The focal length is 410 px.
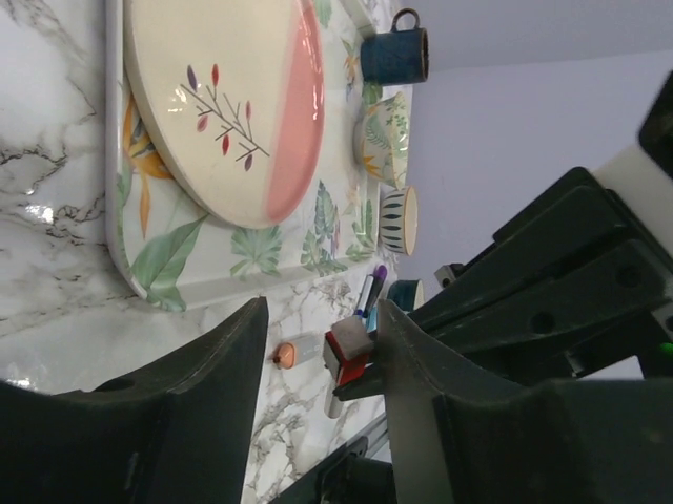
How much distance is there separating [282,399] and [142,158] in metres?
0.255

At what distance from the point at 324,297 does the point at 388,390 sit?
348 millimetres

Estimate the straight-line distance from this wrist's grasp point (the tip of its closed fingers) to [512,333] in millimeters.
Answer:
72

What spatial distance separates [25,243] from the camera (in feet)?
0.525

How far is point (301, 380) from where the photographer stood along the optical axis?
416mm

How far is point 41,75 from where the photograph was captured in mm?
162

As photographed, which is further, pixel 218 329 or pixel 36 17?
pixel 36 17

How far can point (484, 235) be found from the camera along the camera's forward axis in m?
0.835

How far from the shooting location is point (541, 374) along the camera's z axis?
0.574 feet

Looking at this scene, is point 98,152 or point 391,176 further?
point 391,176

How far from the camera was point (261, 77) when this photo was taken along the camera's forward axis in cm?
28.5

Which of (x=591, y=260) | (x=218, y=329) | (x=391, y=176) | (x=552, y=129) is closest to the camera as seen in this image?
(x=218, y=329)

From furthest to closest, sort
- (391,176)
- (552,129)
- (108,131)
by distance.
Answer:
1. (552,129)
2. (391,176)
3. (108,131)

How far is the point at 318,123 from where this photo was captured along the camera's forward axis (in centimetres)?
36.5

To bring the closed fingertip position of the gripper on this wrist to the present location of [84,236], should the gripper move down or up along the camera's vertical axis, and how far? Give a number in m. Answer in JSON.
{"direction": "up", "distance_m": 0.028}

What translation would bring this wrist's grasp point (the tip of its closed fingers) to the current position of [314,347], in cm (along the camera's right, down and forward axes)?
(-2.0, 7.8, 29.1)

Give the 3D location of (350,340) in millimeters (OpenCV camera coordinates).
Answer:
(4, 27, 133)

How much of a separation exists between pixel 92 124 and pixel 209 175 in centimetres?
7.0

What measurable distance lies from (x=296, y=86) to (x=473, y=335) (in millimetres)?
256

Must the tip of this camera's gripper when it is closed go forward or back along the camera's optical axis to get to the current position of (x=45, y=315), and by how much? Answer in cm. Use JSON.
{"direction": "forward", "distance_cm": 2.0}

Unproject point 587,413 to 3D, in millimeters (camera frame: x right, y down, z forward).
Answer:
(20, 12, 32)

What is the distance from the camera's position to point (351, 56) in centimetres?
48.9

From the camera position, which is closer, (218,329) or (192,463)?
(192,463)

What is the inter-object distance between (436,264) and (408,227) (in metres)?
0.238

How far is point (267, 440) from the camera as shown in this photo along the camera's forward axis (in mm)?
357

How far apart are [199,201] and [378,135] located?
29.2cm

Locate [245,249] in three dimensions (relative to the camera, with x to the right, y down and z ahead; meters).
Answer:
(-0.068, -0.006, 0.299)
